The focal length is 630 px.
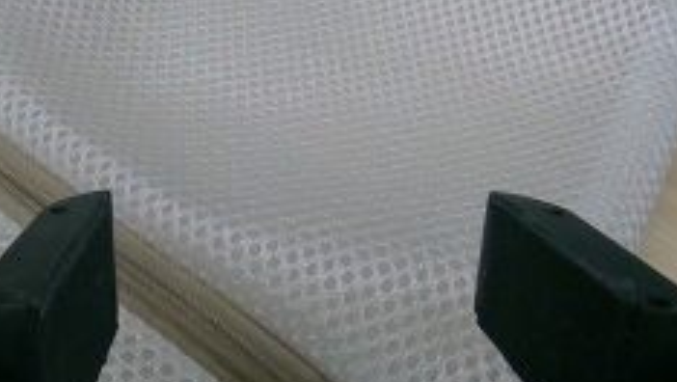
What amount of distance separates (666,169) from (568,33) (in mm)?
53

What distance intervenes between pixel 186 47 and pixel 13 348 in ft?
0.477

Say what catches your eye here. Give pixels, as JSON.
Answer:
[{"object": "white mesh laundry bag", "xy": [383, 50]}]

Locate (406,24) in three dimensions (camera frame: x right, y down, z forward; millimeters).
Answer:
(22, -56, 217)

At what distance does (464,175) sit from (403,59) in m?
0.046

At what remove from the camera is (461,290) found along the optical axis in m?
0.151

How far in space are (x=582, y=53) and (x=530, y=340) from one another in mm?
153

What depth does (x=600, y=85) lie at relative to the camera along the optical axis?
213 mm

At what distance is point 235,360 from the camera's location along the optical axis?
138 millimetres

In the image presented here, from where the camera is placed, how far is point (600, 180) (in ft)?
0.626

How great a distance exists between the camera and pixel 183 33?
19.6 centimetres

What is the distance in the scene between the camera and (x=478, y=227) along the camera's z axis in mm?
175

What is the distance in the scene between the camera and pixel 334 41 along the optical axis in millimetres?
208

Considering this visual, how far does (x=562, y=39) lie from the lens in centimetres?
21.9

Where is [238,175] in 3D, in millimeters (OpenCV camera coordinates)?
(-27, -4, 168)

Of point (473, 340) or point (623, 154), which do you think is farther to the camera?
point (623, 154)

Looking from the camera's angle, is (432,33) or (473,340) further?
(432,33)
